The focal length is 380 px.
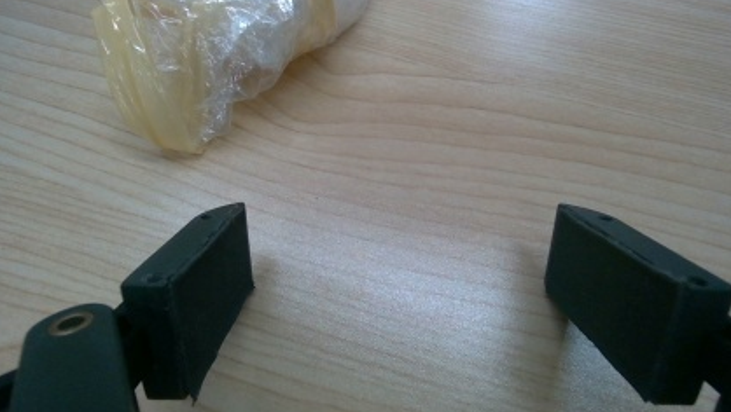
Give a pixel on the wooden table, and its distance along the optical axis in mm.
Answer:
[485,126], 128 mm

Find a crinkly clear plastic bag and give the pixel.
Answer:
[212,54]

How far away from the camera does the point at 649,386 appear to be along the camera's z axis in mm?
63

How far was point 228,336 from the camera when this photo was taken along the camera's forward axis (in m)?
0.096

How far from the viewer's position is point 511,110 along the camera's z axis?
0.131 m

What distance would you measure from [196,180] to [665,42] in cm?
18.2

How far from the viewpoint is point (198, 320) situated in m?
0.064

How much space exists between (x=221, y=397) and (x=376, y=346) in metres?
0.039

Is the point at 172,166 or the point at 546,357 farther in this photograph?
the point at 172,166

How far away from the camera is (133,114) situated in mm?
110

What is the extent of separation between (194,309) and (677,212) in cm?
13.2

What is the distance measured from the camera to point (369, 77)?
0.139 meters

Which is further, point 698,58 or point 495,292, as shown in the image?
point 698,58

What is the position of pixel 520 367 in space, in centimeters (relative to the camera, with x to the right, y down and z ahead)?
(3.8, 3.9, 9.2)

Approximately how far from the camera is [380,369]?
9.2 centimetres

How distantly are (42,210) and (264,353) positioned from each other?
0.082 m

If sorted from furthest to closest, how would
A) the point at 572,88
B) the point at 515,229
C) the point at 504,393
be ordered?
the point at 572,88, the point at 515,229, the point at 504,393

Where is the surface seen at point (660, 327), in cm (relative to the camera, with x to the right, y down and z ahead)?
(4.7, 1.9, 6.0)

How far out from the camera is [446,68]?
5.54 inches
